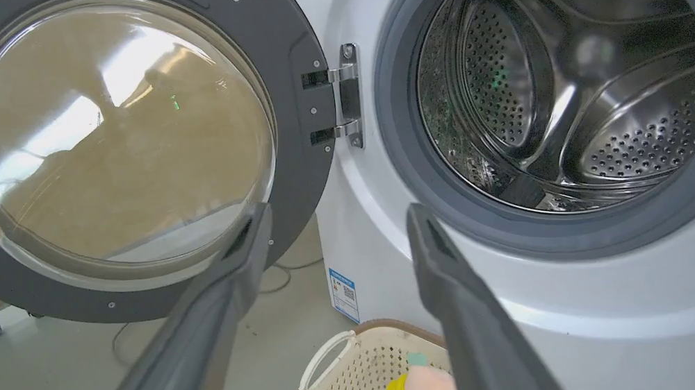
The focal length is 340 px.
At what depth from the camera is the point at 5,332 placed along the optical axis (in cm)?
78.0

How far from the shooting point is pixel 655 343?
315 mm

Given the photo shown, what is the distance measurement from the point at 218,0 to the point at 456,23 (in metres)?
0.546

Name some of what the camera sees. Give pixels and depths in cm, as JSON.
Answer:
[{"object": "door", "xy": [119, 134], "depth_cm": 33.6}, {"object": "machine", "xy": [583, 307], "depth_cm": 36.8}, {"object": "metal hinge", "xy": [345, 103], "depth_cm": 46.2}]

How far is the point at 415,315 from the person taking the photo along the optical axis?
1.774 ft

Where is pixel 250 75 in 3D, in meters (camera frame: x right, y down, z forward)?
(-0.109, -0.134, 0.375)

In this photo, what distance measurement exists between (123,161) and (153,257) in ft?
0.403

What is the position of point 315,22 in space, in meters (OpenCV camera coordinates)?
(-0.041, -0.225, 0.440)

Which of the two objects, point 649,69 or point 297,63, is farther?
point 649,69

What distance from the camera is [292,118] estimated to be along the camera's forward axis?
422 millimetres

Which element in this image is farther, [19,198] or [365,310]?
[365,310]

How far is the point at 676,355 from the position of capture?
30.7 centimetres

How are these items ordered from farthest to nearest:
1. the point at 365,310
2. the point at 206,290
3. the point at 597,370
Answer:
the point at 365,310
the point at 597,370
the point at 206,290

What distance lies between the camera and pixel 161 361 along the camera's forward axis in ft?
0.197

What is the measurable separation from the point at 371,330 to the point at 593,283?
306mm

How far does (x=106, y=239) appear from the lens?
369 millimetres

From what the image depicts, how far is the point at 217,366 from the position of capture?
0.230 feet

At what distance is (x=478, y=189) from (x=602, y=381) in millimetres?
259
